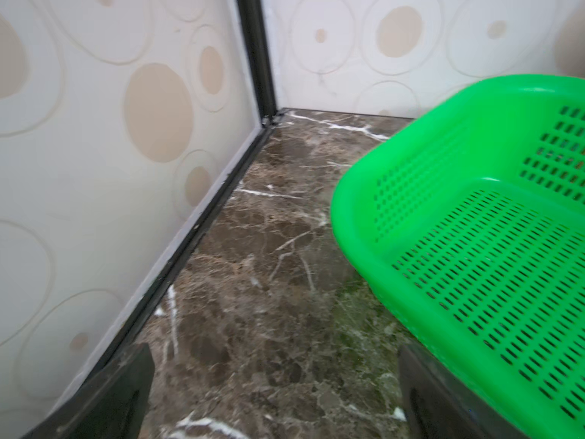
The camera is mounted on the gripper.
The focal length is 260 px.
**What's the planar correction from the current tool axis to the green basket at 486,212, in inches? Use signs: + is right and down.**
8.6, 1.2

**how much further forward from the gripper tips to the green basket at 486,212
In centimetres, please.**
16.8

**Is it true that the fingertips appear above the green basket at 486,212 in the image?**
no

